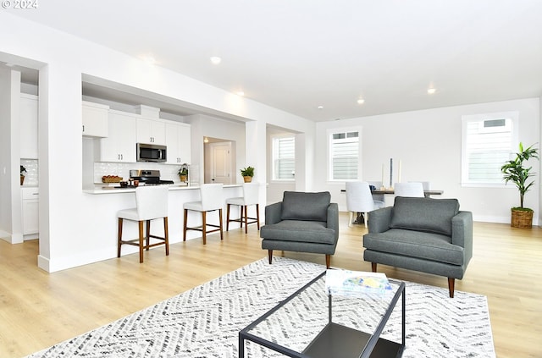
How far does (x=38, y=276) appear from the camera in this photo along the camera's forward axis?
10.2 ft

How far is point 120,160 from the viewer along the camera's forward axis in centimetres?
588

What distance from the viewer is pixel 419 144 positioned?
7223 millimetres

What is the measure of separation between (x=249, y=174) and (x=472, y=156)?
199 inches

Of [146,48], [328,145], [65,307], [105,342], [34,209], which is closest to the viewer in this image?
[105,342]

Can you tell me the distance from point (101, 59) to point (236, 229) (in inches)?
138

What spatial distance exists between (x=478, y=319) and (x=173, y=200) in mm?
4040

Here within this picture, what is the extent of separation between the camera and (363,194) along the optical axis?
18.5ft

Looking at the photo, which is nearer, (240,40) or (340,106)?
(240,40)

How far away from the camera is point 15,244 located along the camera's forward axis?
181 inches

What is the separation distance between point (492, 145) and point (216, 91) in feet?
19.6

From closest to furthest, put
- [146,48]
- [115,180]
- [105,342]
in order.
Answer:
[105,342], [146,48], [115,180]

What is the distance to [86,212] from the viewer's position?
3520mm

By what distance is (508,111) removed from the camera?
6.25 m

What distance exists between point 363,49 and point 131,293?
3730mm

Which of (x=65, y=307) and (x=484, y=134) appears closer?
(x=65, y=307)

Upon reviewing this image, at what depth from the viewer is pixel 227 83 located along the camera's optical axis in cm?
495

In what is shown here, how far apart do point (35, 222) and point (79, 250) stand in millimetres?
2150

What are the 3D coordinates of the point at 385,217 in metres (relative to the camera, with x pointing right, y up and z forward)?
(1.27, -0.42, 3.27)

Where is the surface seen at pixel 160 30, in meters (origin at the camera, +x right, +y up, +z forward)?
(-1.20, 1.61, 3.20)

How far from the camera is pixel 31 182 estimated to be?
521 centimetres

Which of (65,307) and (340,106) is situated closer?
(65,307)

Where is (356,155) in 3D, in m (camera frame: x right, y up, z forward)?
(2.34, 0.65, 8.12)
